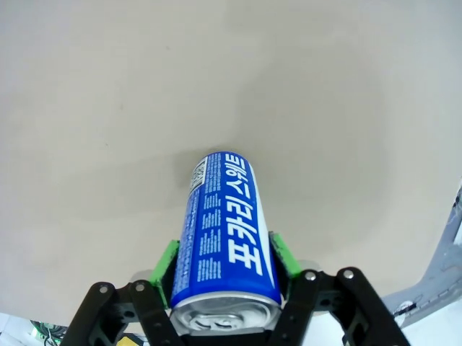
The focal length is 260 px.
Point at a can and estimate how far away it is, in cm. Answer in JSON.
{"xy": [227, 291], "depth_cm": 9.2}
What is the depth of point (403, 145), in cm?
22.5
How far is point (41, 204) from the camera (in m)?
0.238
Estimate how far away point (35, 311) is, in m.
0.340
